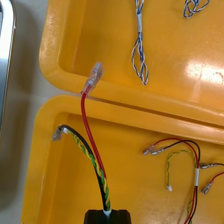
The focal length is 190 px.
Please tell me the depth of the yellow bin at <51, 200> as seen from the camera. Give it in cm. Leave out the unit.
22.6
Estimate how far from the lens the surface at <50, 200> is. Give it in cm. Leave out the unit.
22.2
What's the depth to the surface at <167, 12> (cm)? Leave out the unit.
21.9
